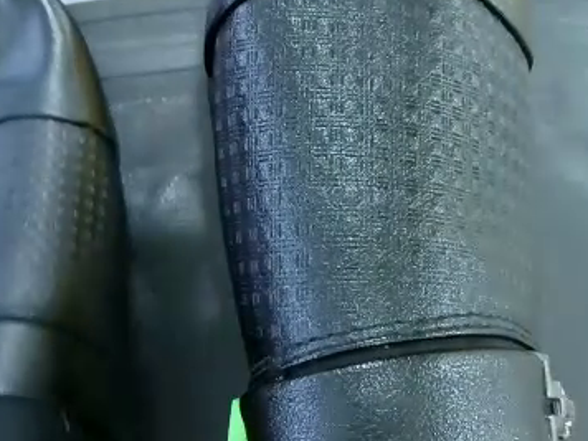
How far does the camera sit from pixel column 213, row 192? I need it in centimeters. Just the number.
24
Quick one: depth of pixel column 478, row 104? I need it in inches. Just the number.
5
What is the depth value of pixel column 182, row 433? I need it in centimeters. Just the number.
24
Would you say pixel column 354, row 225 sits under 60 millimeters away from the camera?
nope
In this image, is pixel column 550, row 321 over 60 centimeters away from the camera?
nope
